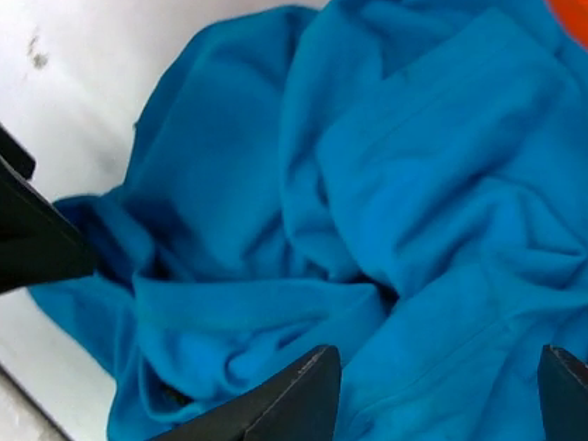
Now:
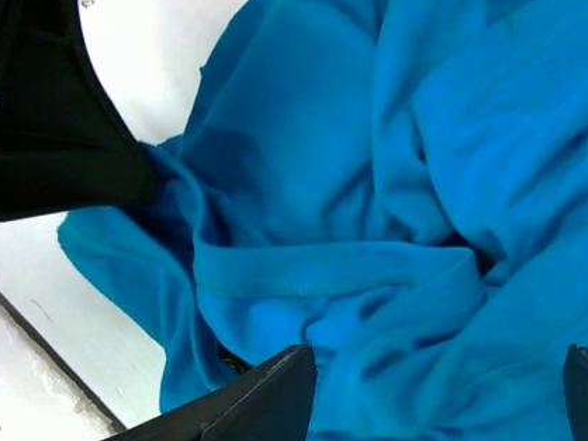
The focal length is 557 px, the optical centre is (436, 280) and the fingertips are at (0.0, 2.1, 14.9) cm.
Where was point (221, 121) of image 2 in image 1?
[152, 174]
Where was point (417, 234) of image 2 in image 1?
[329, 272]
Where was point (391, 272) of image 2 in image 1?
[309, 307]
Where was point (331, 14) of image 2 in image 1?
[245, 72]
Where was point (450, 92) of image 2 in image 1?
[350, 141]
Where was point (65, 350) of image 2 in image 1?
[31, 384]
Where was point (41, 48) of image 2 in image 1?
out of view
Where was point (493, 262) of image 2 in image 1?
[395, 297]
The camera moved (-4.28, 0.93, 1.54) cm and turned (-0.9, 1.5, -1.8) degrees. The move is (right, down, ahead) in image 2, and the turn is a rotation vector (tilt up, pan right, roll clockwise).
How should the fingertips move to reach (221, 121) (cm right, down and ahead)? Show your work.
Match in image 1: (152, 174)
Lens distortion: small
Without the rotation = (152, 174) rotated by (0.9, -1.5, 1.8) degrees = (136, 154)
Parallax in x = 136 − 221 = -85 px
Pixels from centre = 136 − 436 = -300 px
Depth = (focal length × move right − pixels from centre × move ahead) ÷ parallax = (557 × (-4.28) − (-300) × 1.54) ÷ (-85) = (-2383.96 − (-462)) ÷ (-85) = -1921.96 ÷ (-85) = 22.6 cm
Right of the camera = (x − centre x) × depth ÷ focal length = (221 − 436) × 22.6 ÷ 557 = -8.7 cm
Down from the camera = (y − centre y) × depth ÷ focal length = (121 − 280) × 22.6 ÷ 557 = -6.5 cm
From the fingertips = (right, down, depth) − fingertips = (-8.7, -6.5, 22.6) − (0.0, 2.1, 14.9) = (-8.7, -8.6, 7.7) cm
If I closed now, would that point be between the fingertips? no
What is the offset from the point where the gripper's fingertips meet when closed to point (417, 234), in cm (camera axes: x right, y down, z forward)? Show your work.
Match in image 1: (329, 272)
Lens distortion: small
Without the rotation = (329, 272) rotated by (0.9, -1.5, 1.8) degrees = (314, 260)
Parallax in x = 314 − 417 = -103 px
Pixels from centre = 314 − 436 = -122 px
Depth = (focal length × move right − pixels from centre × move ahead) ÷ parallax = (557 × (-4.28) − (-122) × 1.54) ÷ (-103) = (-2383.96 − (-187.88)) ÷ (-103) = -2196.08 ÷ (-103) = 21.3 cm
Right of the camera = (x − centre x) × depth ÷ focal length = (417 − 436) × 21.3 ÷ 557 = -0.7 cm
Down from the camera = (y − centre y) × depth ÷ focal length = (234 − 280) × 21.3 ÷ 557 = -1.8 cm
From the fingertips = (right, down, depth) − fingertips = (-0.7, -1.8, 21.3) − (0.0, 2.1, 14.9) = (-0.7, -3.9, 6.4) cm
If I closed now, would that point be between the fingertips? no
